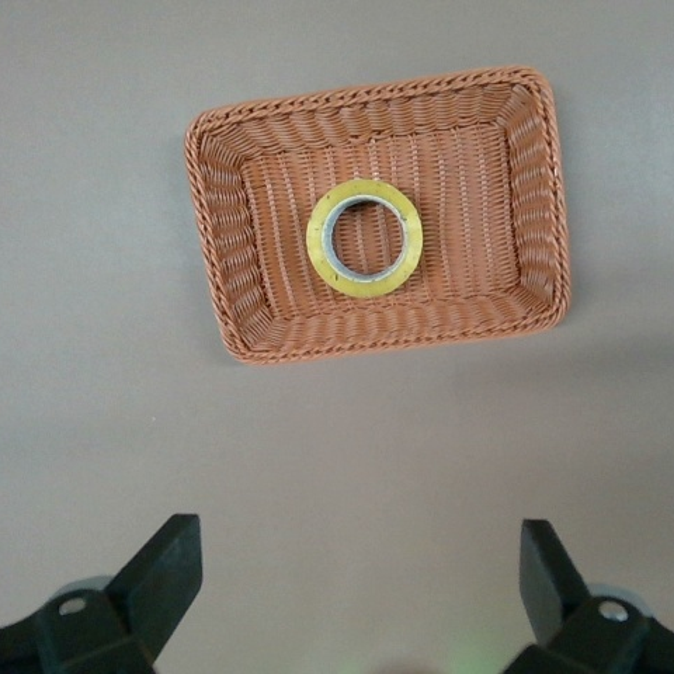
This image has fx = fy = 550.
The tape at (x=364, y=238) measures 0.112 m across.
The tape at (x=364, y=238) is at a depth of 0.579 m.
